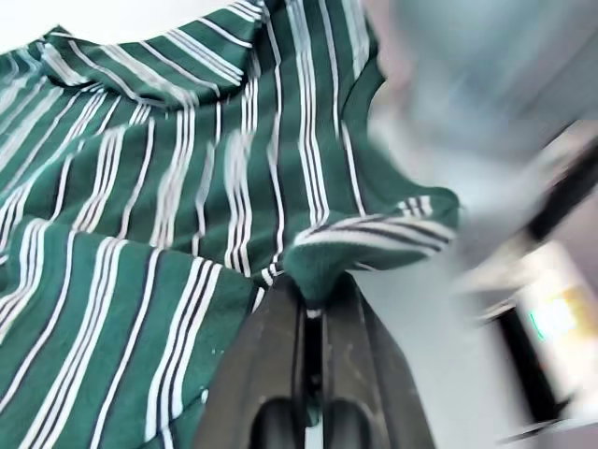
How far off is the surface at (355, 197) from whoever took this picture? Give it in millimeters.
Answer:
Approximately 145 millimeters.
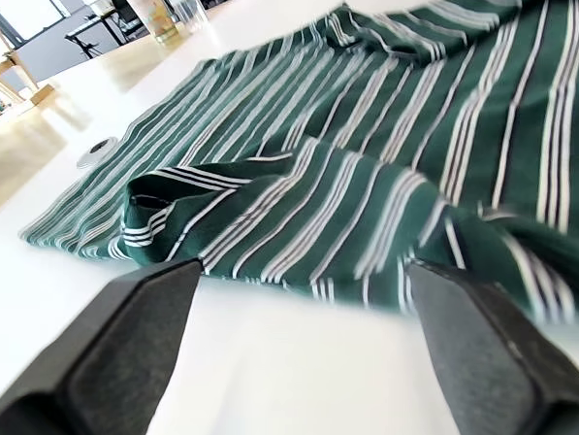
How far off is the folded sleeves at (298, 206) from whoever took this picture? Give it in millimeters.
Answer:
Approximately 169 millimeters.
